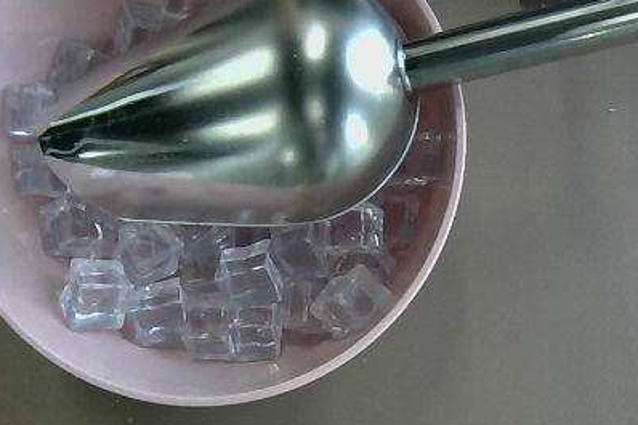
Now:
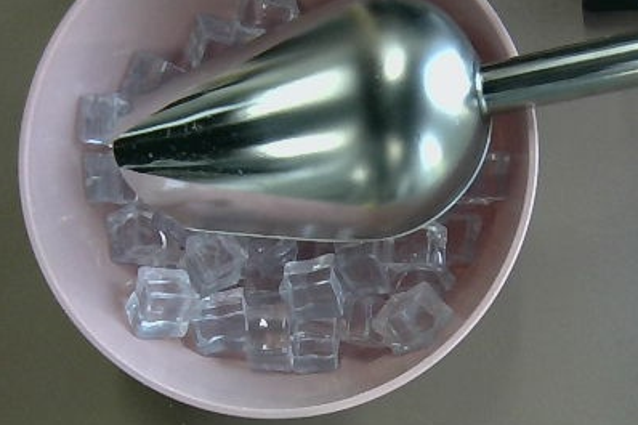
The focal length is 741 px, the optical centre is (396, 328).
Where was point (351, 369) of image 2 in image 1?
[293, 356]
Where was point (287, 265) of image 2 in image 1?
[224, 252]
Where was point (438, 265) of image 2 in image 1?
[374, 247]
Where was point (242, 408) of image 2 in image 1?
[178, 396]
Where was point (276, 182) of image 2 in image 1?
[204, 167]
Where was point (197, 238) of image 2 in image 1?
[131, 228]
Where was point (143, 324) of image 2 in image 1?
[77, 317]
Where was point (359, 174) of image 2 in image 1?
[288, 156]
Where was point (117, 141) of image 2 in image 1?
[44, 132]
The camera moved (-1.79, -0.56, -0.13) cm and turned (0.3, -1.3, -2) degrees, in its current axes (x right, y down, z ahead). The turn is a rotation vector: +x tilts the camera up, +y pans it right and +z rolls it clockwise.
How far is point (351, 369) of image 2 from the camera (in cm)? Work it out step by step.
In image 1: (293, 356)
Lens distortion: small
With the camera's turn undone = (293, 356) rotated by (-0.3, 1.3, 2) degrees = (309, 356)
Disparity in x = 309 - 351 = -42 px
Pixels from centre = 309 - 396 = -87 px
Depth = (focal length * move right - pixels from centre * move ahead) / disparity = (741 * (-1.79) - (-87) * (-0.13)) / (-42) = (-1326.39 - 11.31) / (-42) = -1337.7 / (-42) = 31.9 cm
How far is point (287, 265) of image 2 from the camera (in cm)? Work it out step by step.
In image 1: (224, 252)
Lens distortion: small
With the camera's turn undone = (224, 252) rotated by (-0.3, 1.3, 2) degrees = (244, 251)
Disparity in x = 244 - 287 = -43 px
Pixels from centre = 244 - 396 = -152 px
Depth = (focal length * move right - pixels from centre * move ahead) / disparity = (741 * (-1.79) - (-152) * (-0.13)) / (-43) = (-1326.39 - 19.76) / (-43) = -1346.15 / (-43) = 31.3 cm
